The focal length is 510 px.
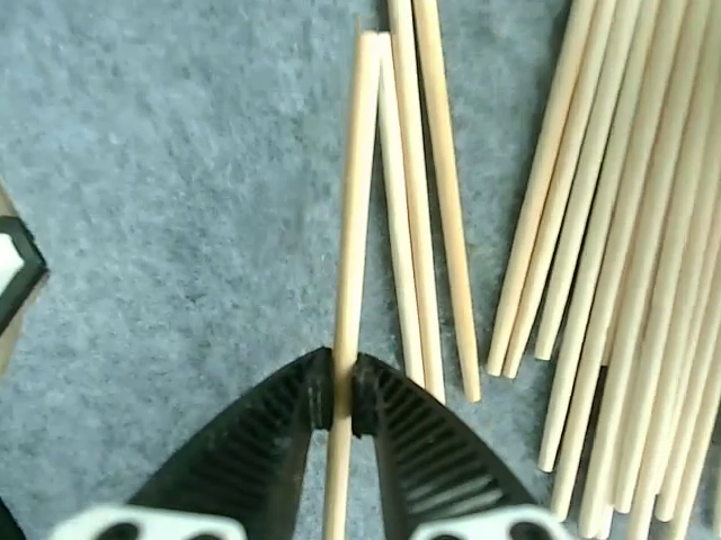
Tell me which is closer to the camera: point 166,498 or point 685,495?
point 166,498

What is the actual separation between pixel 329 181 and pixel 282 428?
0.074 m

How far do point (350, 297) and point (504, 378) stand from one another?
6.7cm

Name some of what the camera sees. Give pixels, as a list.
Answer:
- chopstick (357, 169)

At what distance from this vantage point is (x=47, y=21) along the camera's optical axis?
13.4 centimetres

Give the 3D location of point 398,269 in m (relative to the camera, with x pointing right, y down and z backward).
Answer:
(0.007, 0.000, -0.149)

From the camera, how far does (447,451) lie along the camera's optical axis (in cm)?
9.3

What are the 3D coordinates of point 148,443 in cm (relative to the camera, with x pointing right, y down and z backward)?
(-7.1, 5.5, -16.1)

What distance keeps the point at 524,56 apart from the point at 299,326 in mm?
101

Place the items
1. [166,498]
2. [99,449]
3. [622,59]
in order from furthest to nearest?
[99,449] > [622,59] > [166,498]

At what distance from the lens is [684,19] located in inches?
5.20

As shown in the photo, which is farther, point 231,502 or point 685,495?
point 685,495

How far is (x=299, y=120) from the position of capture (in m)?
0.142

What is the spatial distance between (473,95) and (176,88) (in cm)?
8.2

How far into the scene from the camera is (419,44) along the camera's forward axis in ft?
0.448

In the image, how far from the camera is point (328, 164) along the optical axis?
0.145 meters

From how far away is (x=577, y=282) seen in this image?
152mm

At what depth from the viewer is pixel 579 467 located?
0.165 m
